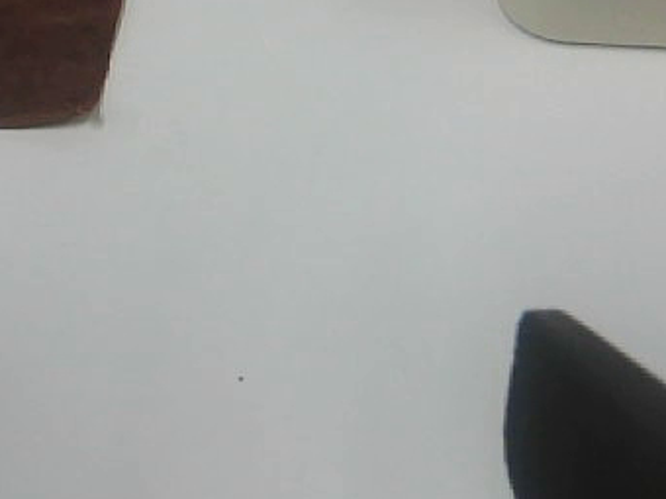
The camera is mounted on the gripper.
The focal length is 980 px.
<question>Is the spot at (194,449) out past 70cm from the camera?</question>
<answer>no</answer>
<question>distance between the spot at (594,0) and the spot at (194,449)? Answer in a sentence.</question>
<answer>The distance is about 26.1cm.</answer>
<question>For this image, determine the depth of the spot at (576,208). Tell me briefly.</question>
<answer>Depth: 42.1cm.</answer>
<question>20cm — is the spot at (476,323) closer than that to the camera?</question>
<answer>no</answer>
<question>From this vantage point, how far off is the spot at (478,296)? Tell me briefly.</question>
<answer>Estimated at 39.6cm.</answer>
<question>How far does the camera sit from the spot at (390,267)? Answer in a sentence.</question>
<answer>The depth is 40.0cm.</answer>
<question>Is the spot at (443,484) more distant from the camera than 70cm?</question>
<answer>no</answer>
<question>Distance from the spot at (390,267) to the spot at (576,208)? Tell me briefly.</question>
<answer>Roughly 8.4cm.</answer>
